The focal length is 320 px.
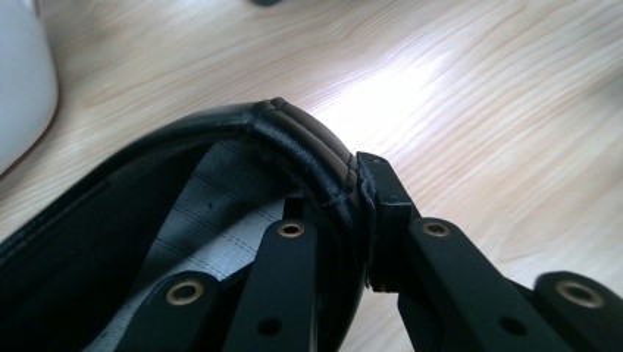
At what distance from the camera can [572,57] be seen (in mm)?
235

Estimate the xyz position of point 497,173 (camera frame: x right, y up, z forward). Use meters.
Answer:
(0.122, 0.002, 0.209)

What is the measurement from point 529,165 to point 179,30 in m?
0.252

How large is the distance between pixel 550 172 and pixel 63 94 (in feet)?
1.044

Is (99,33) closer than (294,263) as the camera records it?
No

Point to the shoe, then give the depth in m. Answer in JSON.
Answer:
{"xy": [294, 138], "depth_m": 0.085}

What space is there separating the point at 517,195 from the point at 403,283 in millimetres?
170

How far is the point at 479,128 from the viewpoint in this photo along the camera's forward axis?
21.5 cm

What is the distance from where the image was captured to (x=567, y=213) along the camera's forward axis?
0.207 m

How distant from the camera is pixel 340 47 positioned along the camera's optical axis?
8.69 inches

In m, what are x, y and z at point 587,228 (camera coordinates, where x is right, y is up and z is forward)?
(0.179, -0.034, 0.205)

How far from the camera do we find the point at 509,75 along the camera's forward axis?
0.744 ft

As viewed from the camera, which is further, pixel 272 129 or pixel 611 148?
pixel 611 148

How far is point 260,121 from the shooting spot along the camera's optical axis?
0.086 m

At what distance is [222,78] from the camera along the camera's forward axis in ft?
0.683

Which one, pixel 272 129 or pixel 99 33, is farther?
pixel 99 33

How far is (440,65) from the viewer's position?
0.735 feet

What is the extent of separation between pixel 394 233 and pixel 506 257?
15.9 cm
